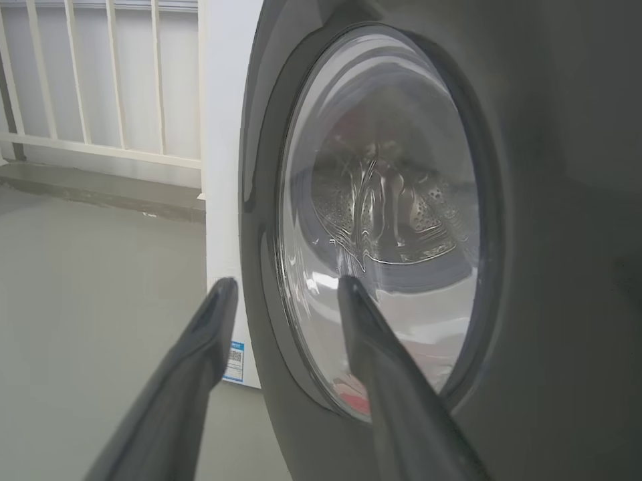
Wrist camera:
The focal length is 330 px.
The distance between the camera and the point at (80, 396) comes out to 56.7 centimetres.
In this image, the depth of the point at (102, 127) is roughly 119.1 centimetres.
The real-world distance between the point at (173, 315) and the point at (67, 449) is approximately 35.2 centimetres.
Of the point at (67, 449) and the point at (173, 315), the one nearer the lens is the point at (67, 449).
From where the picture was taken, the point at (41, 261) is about 90.6 centimetres away.
